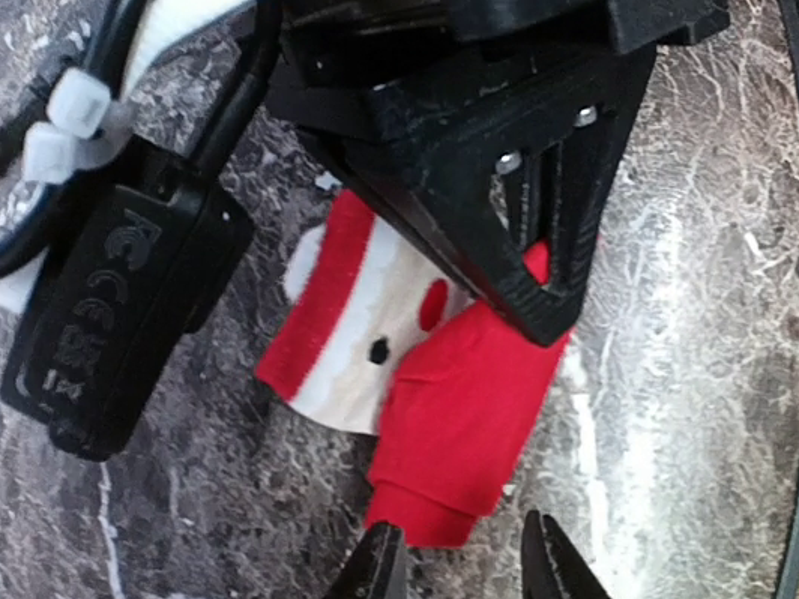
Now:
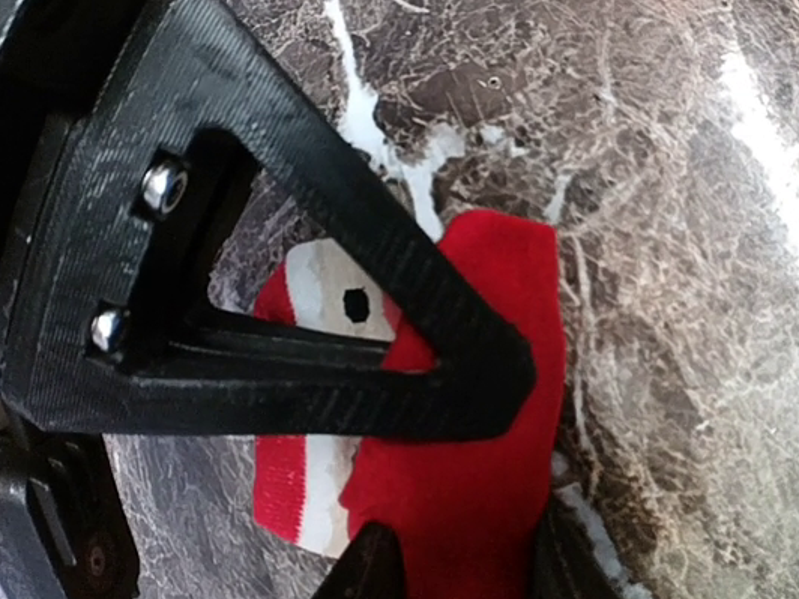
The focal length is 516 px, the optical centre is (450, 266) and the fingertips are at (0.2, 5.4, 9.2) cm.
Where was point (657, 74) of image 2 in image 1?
[720, 184]
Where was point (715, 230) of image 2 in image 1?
[717, 281]
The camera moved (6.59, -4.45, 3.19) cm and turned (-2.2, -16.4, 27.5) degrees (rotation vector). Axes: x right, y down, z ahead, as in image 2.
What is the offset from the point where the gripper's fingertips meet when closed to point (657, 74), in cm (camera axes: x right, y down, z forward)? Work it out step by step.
In image 1: (720, 184)
Lens distortion: too large to triangulate
Estimated depth ≈ 9.9 cm
Right of the camera ≈ 4.4 cm
Down from the camera ≈ -4.1 cm
From the fingertips = (right, down, depth) - fingertips = (4.4, -4.1, 9.9) - (0.2, 5.4, 9.2) = (4.2, -9.5, 0.7) cm
Between the fingers? no
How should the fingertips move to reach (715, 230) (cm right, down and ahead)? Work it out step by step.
In image 1: (717, 281)
Lens distortion: too large to triangulate
Estimated depth ≈ 9.2 cm
Right of the camera ≈ 5.2 cm
Down from the camera ≈ -0.7 cm
From the fingertips = (right, down, depth) - fingertips = (5.2, -0.7, 9.2) - (0.2, 5.4, 9.2) = (5.0, -6.1, 0.0) cm
Between the fingers? no
